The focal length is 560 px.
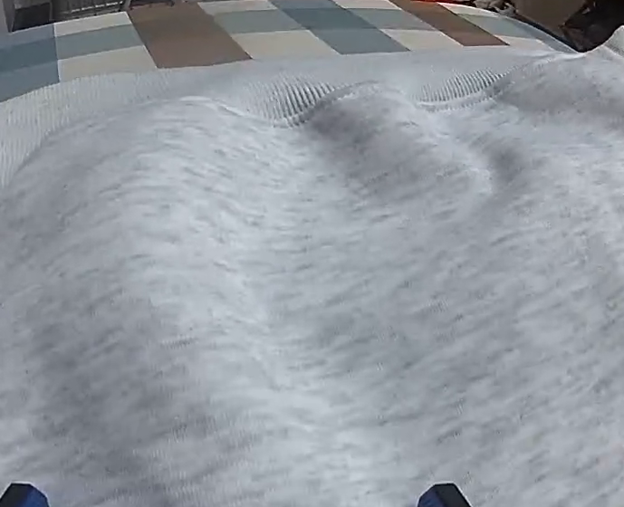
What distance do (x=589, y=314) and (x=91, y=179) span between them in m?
0.13

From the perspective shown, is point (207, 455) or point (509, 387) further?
point (509, 387)

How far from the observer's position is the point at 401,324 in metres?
0.12

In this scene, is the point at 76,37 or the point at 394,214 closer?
the point at 394,214

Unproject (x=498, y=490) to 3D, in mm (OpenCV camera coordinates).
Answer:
(39, 45, 100)

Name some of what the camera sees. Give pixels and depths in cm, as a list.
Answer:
- checked desk [195, 35]: 36.1 cm

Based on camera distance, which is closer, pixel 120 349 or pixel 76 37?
pixel 120 349

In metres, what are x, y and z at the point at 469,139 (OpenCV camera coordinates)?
(0.052, -0.038, 0.177)

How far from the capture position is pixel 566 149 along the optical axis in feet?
0.57

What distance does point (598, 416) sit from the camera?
112 mm

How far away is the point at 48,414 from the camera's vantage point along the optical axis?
0.317ft

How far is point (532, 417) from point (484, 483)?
0.064 feet

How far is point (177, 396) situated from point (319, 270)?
1.90 inches

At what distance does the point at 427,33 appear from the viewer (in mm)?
423

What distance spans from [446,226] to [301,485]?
3.11 inches

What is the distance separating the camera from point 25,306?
0.11 metres

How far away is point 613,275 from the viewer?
138 mm

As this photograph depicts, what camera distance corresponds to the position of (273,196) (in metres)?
0.14
